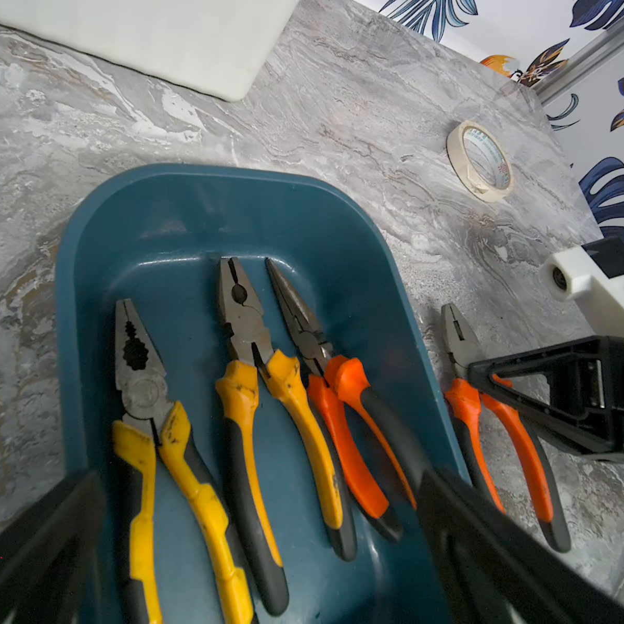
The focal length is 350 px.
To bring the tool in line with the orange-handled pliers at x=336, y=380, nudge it right.
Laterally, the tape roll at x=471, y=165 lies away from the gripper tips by 9 inches to the right.
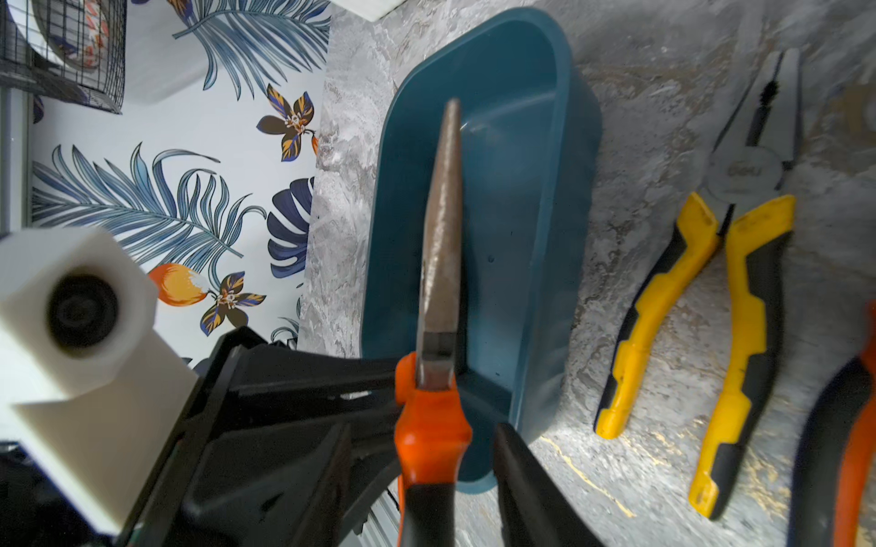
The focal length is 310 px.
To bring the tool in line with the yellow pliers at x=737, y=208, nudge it right.
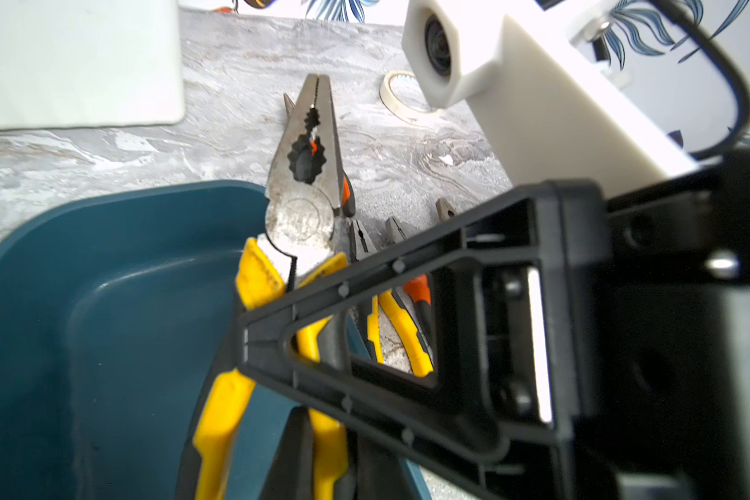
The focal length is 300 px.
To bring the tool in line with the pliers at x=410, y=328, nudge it right.
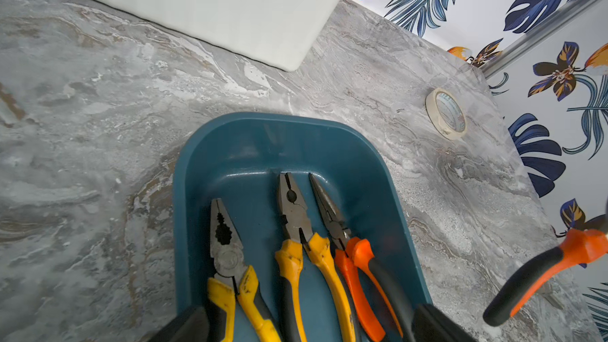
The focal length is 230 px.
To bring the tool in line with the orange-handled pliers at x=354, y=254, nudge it right.
